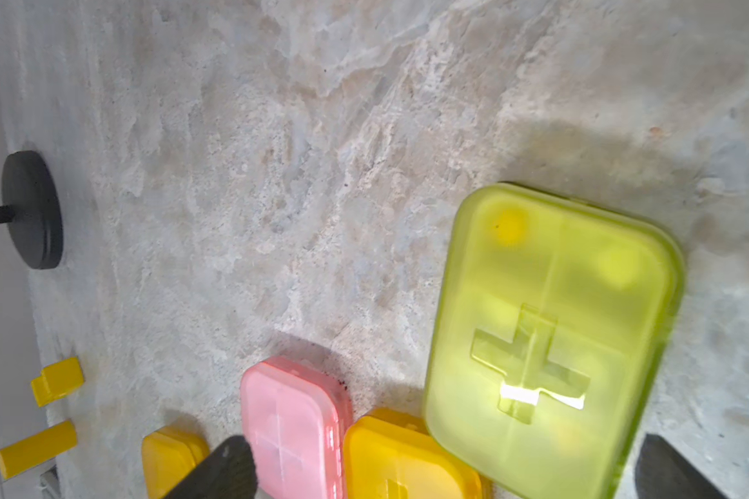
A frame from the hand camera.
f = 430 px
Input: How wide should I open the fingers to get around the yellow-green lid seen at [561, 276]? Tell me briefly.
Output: I'd put it at 2.9in.
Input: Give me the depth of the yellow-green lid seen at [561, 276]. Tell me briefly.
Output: Looks like 5.5in.
